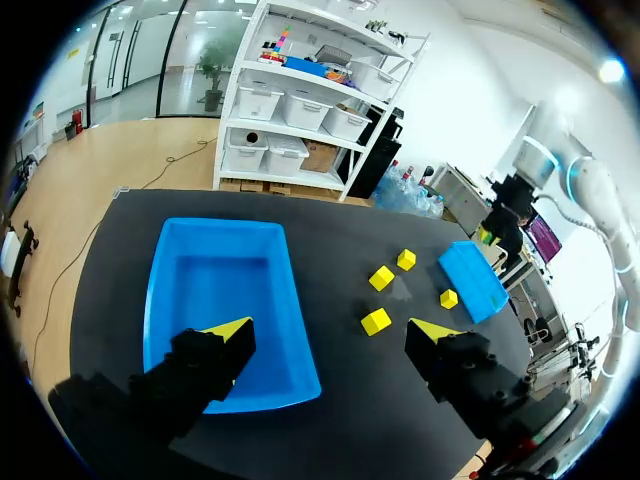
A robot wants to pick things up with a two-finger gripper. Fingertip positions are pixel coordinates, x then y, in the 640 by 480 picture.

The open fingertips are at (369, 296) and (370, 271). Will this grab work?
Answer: No

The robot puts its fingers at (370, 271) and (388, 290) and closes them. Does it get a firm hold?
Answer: Yes

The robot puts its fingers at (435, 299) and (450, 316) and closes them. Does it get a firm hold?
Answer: No

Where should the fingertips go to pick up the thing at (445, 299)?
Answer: [[438, 293], [452, 309]]

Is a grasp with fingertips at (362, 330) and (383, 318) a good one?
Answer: Yes

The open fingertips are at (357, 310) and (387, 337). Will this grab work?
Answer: Yes

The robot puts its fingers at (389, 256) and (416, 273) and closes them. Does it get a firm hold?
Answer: Yes

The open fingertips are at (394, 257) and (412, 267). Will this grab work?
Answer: Yes

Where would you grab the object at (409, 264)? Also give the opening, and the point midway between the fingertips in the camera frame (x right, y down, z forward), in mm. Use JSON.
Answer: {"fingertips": [[393, 259], [413, 267]], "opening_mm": 61, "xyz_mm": [168, 44, 455]}

